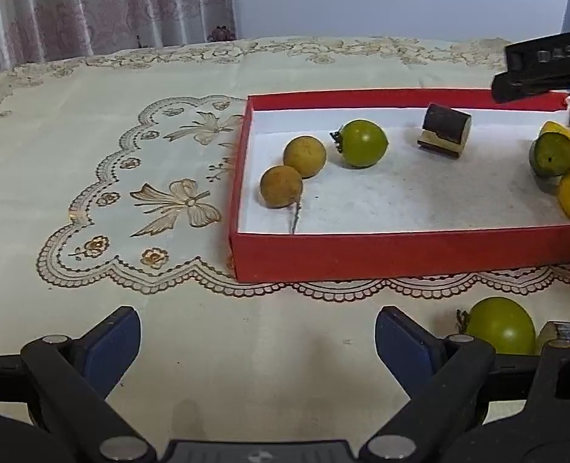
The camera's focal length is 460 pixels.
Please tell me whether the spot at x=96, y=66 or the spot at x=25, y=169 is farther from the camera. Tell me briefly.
That would be the spot at x=96, y=66.
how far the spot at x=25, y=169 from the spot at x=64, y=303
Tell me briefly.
approx 19.1 centimeters
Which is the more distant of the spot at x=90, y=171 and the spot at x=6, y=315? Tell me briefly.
My answer is the spot at x=90, y=171.
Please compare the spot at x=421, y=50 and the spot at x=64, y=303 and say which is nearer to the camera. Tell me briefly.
The spot at x=64, y=303 is nearer.
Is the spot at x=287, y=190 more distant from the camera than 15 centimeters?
Yes.
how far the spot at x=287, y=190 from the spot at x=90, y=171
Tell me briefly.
About 17.6 centimeters.
